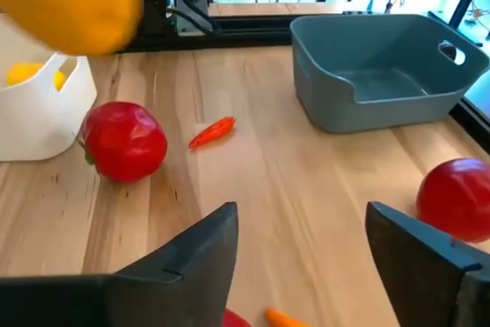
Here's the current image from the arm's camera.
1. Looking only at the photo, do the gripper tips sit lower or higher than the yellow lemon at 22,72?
Lower
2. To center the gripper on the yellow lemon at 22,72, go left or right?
Left
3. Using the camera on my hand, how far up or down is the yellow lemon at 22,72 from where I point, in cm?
4.1 cm up
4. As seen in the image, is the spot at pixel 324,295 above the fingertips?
No
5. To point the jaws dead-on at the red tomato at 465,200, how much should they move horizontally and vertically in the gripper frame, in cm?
13.0 cm to the right, then 4.7 cm down
